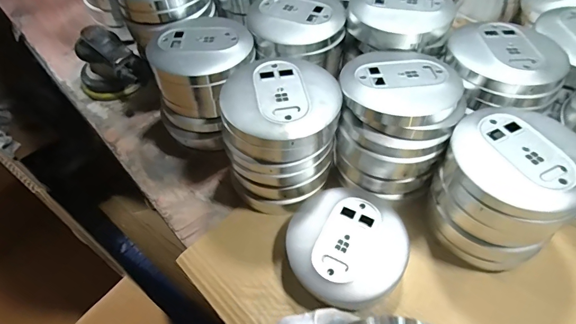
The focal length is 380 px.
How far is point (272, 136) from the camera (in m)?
0.414
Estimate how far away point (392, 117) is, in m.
0.408
